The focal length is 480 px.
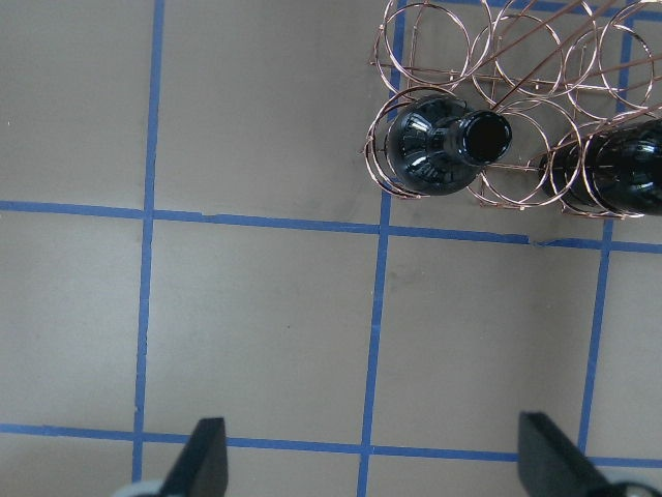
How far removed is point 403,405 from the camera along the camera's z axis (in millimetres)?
519

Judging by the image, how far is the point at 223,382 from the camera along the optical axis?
20.20 inches

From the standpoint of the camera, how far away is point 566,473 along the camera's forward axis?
0.375 ft

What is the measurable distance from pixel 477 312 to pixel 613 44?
12.25 inches

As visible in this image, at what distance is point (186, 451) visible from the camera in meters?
0.123

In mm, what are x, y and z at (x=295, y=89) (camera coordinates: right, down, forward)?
(-38, -161, 489)

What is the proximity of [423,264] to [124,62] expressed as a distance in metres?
0.367

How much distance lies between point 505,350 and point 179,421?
358 millimetres

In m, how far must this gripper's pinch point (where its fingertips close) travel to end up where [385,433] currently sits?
0.390

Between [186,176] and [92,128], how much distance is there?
0.106 m

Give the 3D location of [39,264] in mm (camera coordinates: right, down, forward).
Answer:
(-305, 16, 499)

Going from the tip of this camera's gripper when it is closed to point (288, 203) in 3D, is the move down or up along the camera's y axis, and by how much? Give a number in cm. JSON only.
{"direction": "up", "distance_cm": 10.4}

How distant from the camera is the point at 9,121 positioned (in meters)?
0.486

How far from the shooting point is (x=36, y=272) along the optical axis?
1.639 ft

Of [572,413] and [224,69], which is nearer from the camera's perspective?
[224,69]

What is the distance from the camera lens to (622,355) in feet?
1.706

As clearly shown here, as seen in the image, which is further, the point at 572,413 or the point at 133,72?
the point at 572,413

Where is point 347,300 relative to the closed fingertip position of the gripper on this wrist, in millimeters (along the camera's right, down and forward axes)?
(3, -3, 348)

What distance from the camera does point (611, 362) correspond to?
0.520 metres

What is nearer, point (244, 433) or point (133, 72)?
point (133, 72)

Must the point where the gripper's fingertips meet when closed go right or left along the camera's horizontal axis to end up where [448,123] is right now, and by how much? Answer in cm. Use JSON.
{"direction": "right", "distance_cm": 5.9}

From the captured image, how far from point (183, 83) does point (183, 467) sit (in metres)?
0.446

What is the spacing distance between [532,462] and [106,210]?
1.553ft

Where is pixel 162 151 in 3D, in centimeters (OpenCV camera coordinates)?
(-17.4, -9.9, 49.2)

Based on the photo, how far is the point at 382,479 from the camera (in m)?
0.525
